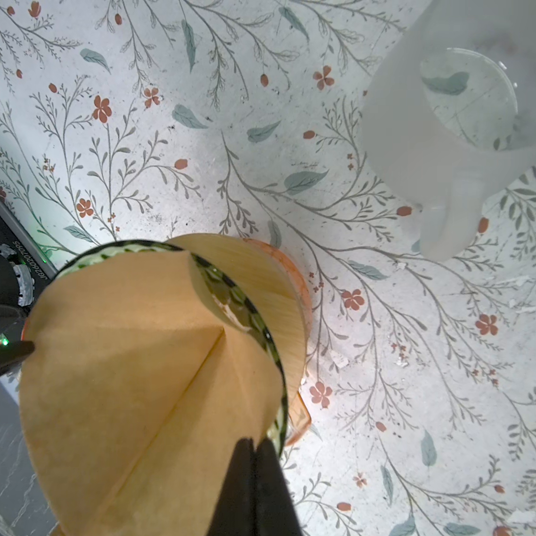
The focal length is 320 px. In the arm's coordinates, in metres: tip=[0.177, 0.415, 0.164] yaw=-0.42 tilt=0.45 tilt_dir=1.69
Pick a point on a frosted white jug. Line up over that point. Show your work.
Frosted white jug: pixel (466, 111)
Spot straight below the gripper: (302, 329)
Offset right in the image ≈ 0.105 m
Offset up in the image ≈ 0.139 m
Image right, in the arm's axes = (cos(yaw), sin(yaw)) = (cos(-0.42), sin(-0.42)) = (0.913, -0.408)
Image up, in the arm's axes = (-sin(yaw), cos(yaw)) = (0.408, 0.913)
Move = offset right × image right + offset up × image up = 0.105 × (0.913, -0.408) + 0.139 × (0.408, 0.913) = (0.153, 0.084) m
Goal = tip + move = (0.177, 0.415) + (0.153, 0.084) = (0.330, 0.499) m
Distance to move = √(0.153² + 0.084²) = 0.175 m
Lined up before the move (within 0.02 m)? 0.175 ≥ 0.02, so no
